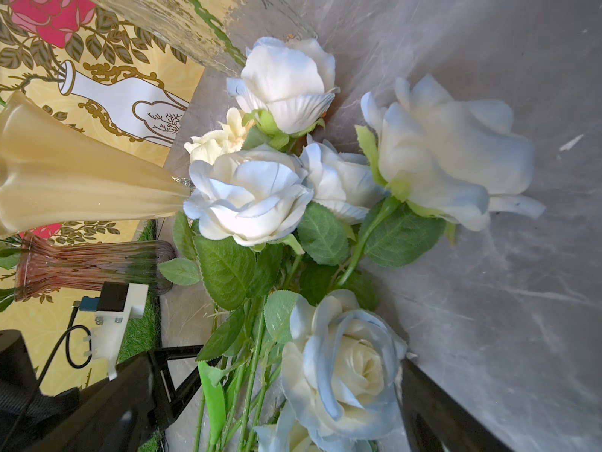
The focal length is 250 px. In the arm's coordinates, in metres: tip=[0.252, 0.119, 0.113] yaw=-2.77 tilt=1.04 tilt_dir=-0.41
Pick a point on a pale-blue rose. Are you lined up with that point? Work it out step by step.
Pale-blue rose: at (345, 364)
Going straight down, the gripper lands at: (389, 338)
Gap right in the image ≈ -0.013 m
Gap up in the image ≈ -0.012 m
Image right, in the arm's axes = (cos(yaw), sin(yaw)) = (cos(-2.77), sin(-2.77)) = (-0.932, -0.363)
Image up, in the arm's axes = (-sin(yaw), cos(yaw)) = (0.363, -0.932)
Move = gap right × image right + gap up × image up = -0.013 × (-0.932, -0.363) + (-0.012) × (0.363, -0.932) = (0.008, 0.016) m
Goal = tip + move = (0.252, 0.119) + (0.008, 0.016) = (0.260, 0.135) m
Length of the move = √(0.008² + 0.016²) = 0.018 m
Lined up (within 0.02 m)? 0.018 < 0.02, so yes
